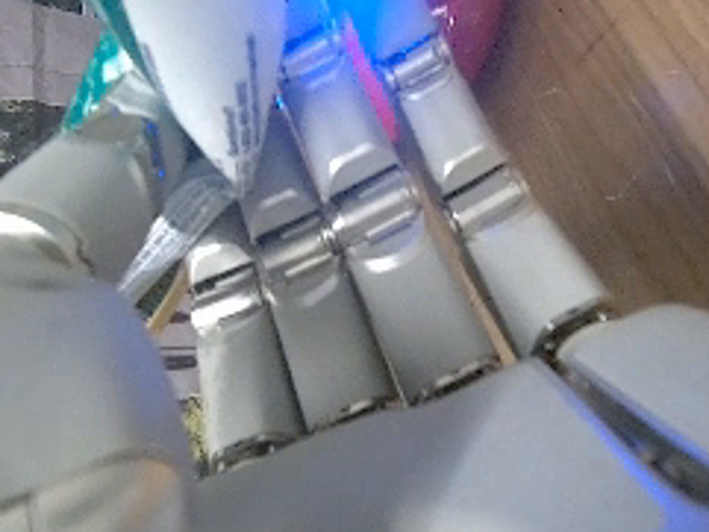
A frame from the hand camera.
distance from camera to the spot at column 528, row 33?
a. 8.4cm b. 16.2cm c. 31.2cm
c.
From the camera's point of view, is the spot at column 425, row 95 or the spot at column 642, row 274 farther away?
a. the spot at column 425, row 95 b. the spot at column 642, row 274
b.
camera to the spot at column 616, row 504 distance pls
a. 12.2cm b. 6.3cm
b.
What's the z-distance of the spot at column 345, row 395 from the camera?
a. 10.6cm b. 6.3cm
a.
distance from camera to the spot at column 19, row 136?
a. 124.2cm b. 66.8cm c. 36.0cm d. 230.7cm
b.
